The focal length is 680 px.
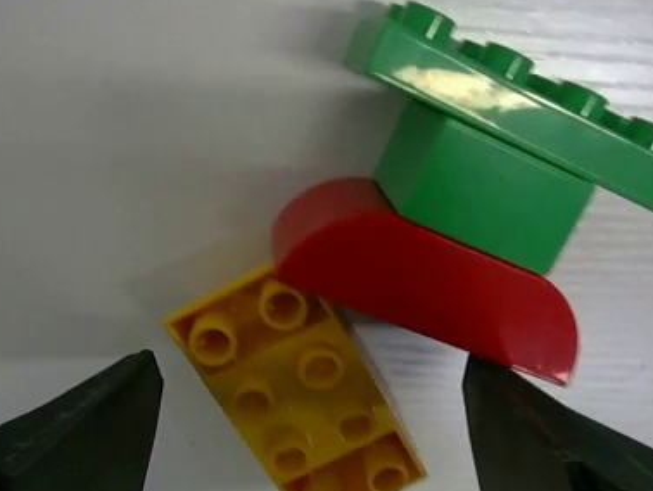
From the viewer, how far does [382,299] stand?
12.5cm

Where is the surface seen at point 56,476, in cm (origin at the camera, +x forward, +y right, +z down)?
(9.4, -3.8, 3.2)

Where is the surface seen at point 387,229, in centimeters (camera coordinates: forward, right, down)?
(12.1, 1.1, -0.3)

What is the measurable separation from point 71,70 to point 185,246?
4.3 centimetres

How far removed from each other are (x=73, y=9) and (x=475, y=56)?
0.256 ft

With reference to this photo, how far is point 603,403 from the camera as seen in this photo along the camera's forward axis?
0.566 ft

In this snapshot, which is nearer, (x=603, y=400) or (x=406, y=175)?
(x=406, y=175)

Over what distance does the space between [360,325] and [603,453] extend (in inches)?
3.17

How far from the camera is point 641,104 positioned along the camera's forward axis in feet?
0.489

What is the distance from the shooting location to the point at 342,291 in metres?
0.125

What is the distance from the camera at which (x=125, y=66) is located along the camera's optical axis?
13.9cm

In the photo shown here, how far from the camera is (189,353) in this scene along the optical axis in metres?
0.138

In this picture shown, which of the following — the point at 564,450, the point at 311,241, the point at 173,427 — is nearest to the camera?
the point at 564,450

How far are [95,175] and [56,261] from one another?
2.2 cm

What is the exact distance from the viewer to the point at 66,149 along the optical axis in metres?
0.143

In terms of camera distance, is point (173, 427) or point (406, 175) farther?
point (173, 427)

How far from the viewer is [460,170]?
11.9cm

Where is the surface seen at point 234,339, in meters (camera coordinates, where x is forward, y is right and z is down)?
(0.136, -0.019, 0.019)

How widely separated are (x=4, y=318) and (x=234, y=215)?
2.27 inches

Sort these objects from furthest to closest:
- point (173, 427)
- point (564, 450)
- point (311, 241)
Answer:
point (173, 427) → point (311, 241) → point (564, 450)

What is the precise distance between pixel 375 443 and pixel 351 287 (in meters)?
0.045

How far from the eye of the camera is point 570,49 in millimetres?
144

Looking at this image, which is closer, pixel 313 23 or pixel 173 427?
pixel 313 23
